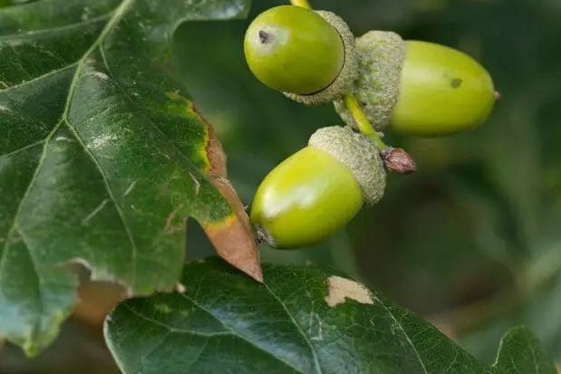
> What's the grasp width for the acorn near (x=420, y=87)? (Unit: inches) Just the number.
0.7
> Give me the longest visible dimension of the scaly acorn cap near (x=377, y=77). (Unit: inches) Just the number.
0.7
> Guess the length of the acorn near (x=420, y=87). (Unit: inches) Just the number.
1.0
